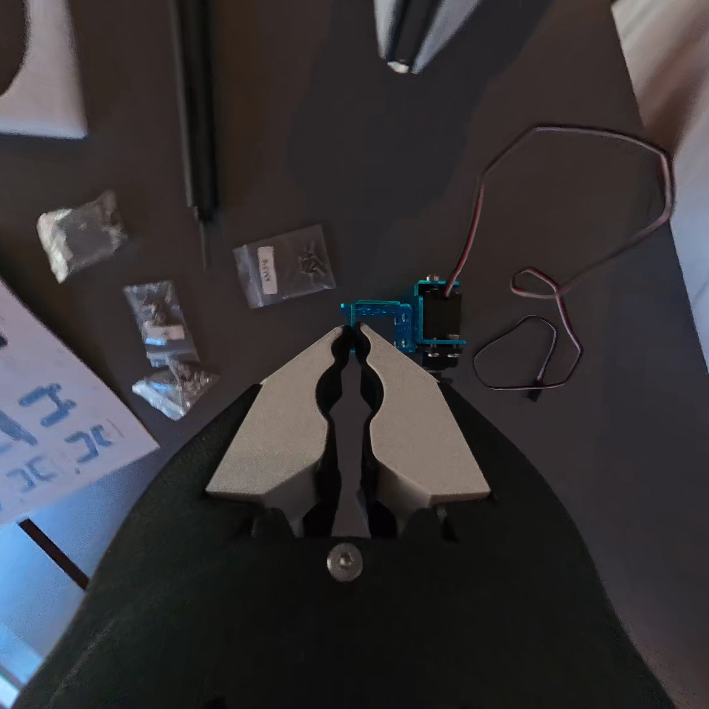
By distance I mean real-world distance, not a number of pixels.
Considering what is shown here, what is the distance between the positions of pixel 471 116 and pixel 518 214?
59 mm

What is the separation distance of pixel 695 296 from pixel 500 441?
19.7cm

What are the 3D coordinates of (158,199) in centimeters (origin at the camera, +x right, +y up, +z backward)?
(-12.7, 10.1, -19.3)

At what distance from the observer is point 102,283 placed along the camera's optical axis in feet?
0.707

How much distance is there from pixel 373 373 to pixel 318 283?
0.117 metres

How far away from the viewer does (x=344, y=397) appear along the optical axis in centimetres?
22.5

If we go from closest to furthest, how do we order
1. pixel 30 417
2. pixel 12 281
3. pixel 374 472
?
pixel 374 472 < pixel 12 281 < pixel 30 417

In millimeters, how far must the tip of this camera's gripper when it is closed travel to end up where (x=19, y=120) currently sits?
233

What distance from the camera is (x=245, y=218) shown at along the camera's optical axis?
0.192 meters

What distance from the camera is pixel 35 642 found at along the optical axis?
37.3 cm

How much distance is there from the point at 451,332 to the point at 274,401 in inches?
3.77

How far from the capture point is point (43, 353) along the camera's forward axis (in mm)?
231

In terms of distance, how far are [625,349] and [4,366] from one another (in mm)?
456

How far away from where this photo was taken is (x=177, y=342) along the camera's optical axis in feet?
0.728

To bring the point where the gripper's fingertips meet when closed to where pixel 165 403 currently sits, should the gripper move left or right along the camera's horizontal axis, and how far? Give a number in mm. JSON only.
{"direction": "left", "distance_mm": 149}

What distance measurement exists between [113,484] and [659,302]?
448 millimetres

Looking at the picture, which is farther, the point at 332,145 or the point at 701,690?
the point at 701,690

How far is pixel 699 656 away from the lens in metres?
0.262

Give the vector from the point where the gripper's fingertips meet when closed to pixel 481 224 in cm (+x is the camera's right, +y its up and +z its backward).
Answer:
(7.7, 6.4, -2.6)

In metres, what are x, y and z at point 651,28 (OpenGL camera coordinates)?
(0.143, 0.157, -0.144)

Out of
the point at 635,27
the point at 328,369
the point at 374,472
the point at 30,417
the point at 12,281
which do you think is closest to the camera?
the point at 374,472

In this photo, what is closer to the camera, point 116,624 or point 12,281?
point 116,624

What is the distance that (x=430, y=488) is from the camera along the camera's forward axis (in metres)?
0.065

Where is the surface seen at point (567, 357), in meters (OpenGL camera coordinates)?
(0.141, -0.002, -0.198)

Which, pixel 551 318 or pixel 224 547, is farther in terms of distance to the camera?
pixel 551 318

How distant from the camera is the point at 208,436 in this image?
78mm

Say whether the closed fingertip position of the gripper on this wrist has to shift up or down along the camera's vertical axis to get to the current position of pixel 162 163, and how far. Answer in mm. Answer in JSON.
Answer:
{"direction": "up", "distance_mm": 105}
